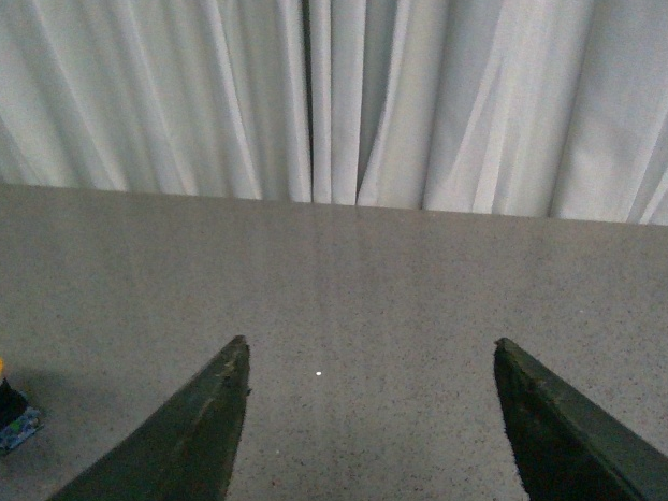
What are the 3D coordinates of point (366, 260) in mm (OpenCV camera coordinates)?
(42, 13, 546)

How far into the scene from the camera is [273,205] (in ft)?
2.272

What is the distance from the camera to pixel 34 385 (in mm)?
388

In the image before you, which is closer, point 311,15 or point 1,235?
point 311,15

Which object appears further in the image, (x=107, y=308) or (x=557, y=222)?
(x=557, y=222)

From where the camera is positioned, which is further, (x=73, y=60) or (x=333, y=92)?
(x=73, y=60)

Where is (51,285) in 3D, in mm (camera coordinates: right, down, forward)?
(-346, 43, 520)

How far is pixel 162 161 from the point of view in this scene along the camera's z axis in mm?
710

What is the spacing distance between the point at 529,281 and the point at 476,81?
0.247 meters

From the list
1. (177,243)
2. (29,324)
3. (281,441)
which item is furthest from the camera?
(177,243)

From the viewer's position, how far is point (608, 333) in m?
0.413

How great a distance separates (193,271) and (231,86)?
0.898 ft

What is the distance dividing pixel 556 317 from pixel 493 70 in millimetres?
292

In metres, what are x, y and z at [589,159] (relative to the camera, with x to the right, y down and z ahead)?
(0.332, -0.118, 0.552)

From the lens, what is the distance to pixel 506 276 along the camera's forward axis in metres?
0.503

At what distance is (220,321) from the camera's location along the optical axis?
0.453 meters

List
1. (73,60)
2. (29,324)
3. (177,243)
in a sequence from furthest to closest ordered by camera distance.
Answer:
(73,60)
(177,243)
(29,324)

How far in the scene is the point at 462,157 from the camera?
57.8cm

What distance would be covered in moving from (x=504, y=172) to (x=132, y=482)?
0.617m

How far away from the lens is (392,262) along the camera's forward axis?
0.538 metres

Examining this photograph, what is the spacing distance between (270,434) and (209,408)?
0.289 meters

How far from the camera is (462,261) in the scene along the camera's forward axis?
53.3cm
